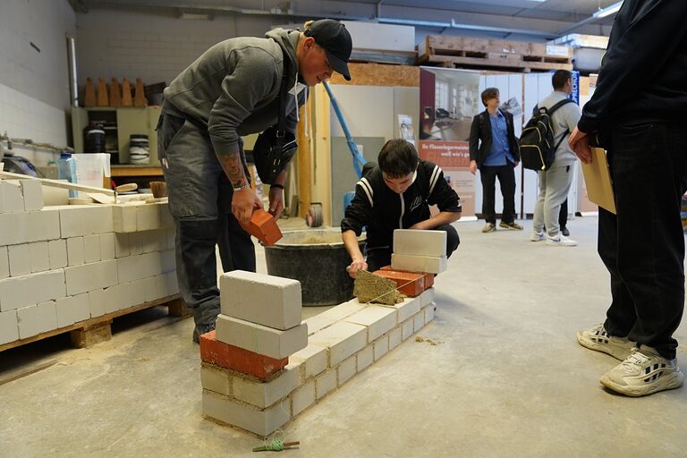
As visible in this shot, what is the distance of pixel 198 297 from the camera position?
6.65 feet

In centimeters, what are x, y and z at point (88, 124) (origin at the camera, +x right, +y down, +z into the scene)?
(-356, -145, 675)

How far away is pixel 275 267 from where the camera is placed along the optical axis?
2.69 metres

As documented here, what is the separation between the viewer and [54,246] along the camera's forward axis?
189cm

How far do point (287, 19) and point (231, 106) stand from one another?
688 cm

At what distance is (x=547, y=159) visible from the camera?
168 inches

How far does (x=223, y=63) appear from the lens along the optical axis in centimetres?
186

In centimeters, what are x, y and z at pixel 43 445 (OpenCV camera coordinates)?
(-81, 58, 131)

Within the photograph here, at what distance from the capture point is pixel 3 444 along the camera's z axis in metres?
1.32

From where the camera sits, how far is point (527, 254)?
404 centimetres

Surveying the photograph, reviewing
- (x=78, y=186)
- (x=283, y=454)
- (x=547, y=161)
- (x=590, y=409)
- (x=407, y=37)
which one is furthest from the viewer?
(x=407, y=37)

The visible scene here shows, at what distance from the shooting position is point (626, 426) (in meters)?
1.38

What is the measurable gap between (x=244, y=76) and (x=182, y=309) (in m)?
1.29

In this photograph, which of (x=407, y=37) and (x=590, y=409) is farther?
(x=407, y=37)

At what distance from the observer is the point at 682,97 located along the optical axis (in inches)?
57.0

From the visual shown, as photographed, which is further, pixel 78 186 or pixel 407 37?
pixel 407 37

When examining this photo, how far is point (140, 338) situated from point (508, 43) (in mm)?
6242

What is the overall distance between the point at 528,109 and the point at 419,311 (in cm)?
535

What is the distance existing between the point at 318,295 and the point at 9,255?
1424 mm

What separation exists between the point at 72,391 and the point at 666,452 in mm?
1789

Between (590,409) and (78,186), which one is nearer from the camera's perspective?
(590,409)

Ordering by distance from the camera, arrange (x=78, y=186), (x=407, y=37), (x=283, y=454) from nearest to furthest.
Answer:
(x=283, y=454)
(x=78, y=186)
(x=407, y=37)

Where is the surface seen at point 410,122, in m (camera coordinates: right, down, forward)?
(0.85, -1.35, 6.18)
